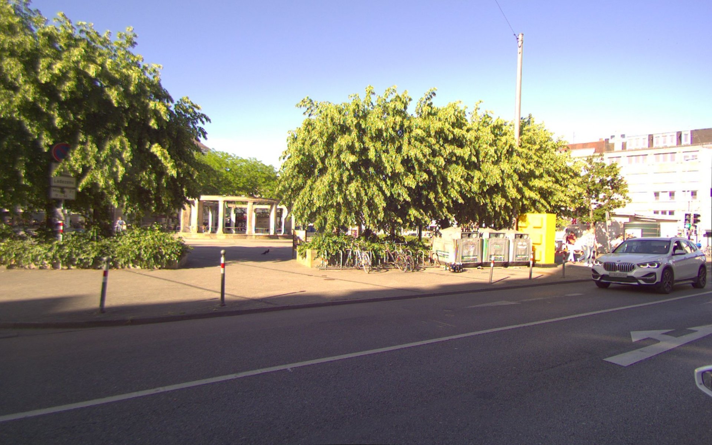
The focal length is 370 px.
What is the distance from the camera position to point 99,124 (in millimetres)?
11136

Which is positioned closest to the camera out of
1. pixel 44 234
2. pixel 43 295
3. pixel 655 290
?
pixel 43 295

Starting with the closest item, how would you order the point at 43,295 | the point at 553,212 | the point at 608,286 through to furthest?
the point at 43,295 < the point at 608,286 < the point at 553,212

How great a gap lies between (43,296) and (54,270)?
152 inches

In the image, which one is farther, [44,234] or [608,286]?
[44,234]

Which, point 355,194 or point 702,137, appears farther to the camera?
point 702,137

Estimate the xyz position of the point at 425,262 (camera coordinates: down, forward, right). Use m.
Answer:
(1.47, 15.09, 2.77)

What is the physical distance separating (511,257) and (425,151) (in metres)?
6.27

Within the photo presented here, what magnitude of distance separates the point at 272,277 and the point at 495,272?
26.1 feet

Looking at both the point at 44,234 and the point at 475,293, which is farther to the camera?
the point at 44,234

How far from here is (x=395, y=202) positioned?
14840 mm

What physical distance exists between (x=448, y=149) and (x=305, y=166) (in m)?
5.91

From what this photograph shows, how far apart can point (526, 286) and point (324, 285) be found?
620cm

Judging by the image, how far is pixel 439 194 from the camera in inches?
616

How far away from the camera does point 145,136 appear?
1169 cm

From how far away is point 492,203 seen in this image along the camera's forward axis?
1790cm

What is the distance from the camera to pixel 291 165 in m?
14.4

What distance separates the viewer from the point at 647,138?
219ft

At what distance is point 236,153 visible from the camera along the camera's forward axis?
226 ft

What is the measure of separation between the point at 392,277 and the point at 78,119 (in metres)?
10.5

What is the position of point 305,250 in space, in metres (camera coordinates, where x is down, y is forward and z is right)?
(0.91, 13.93, -2.05)

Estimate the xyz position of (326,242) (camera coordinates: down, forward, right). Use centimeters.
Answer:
(61, 1358, -121)

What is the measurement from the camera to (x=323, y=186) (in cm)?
1323
